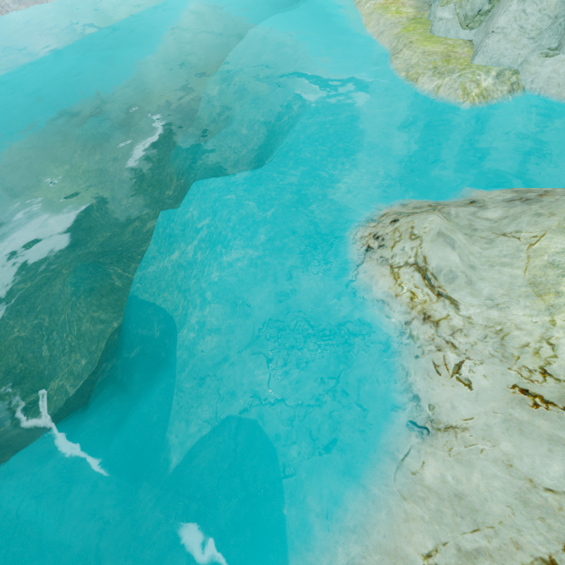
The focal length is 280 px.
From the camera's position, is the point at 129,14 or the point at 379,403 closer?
the point at 379,403

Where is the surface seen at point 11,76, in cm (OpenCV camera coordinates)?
(-1910, -1455, 1994)

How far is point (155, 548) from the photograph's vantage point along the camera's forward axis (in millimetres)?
4266

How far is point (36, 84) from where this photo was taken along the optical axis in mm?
20266

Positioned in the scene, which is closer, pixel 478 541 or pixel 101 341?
pixel 478 541

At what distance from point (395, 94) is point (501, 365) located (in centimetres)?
991

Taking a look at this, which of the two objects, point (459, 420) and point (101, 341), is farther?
point (101, 341)

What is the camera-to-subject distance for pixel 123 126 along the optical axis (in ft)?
65.5

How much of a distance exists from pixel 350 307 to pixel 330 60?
13.9 meters

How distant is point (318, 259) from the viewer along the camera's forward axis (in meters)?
6.31

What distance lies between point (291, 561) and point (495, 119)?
11.8m

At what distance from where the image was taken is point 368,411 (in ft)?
14.8

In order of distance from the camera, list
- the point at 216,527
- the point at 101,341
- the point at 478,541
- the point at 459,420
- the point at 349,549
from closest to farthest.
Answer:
the point at 478,541 → the point at 349,549 → the point at 459,420 → the point at 216,527 → the point at 101,341

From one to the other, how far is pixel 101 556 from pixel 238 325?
417 cm

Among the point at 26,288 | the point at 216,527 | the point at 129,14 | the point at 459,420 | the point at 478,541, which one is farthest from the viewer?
the point at 129,14

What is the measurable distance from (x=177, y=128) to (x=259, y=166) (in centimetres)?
1034

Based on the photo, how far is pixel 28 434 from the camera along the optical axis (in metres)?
9.89

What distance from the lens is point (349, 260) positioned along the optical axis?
592 cm

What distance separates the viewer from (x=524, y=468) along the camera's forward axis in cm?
317

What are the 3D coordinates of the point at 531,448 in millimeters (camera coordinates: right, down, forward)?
(2856, 1912, 3246)

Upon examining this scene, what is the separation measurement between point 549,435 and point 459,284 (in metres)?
2.30

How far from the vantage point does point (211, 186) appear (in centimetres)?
838

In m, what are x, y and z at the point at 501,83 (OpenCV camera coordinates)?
(6.83, -6.19, 8.79)
